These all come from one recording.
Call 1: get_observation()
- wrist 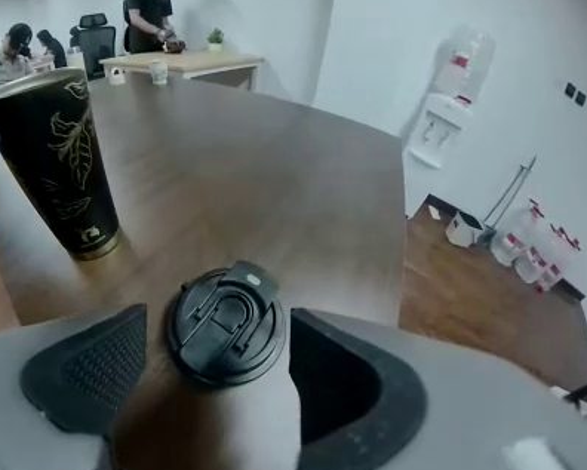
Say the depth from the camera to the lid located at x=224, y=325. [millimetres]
143 mm

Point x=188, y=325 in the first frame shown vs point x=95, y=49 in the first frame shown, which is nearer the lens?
point x=188, y=325 in the first frame shown

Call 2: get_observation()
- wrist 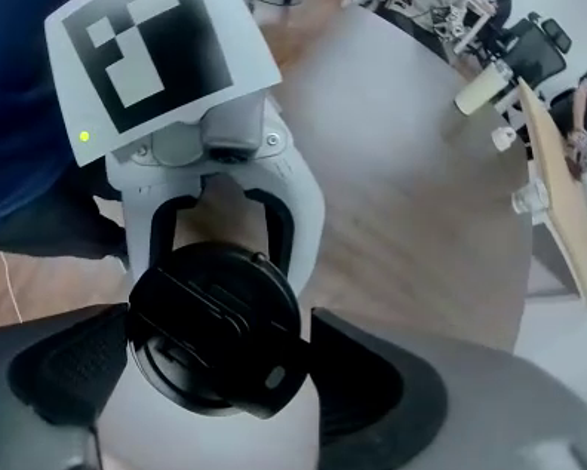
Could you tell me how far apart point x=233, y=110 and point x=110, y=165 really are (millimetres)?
82 mm

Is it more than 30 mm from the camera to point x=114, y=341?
yes

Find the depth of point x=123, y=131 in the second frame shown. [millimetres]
78 mm

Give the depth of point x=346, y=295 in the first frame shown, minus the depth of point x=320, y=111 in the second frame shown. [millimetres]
-145 mm

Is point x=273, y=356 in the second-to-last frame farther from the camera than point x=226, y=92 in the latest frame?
yes

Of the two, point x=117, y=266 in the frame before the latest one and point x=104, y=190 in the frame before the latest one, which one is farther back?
point x=117, y=266 in the frame before the latest one

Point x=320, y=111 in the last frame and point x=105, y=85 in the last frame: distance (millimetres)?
369 mm

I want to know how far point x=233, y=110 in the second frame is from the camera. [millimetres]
94 mm

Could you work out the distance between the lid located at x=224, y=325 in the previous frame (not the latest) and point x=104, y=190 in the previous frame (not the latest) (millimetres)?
150 mm

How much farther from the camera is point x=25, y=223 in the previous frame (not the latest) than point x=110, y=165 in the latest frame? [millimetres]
47 mm

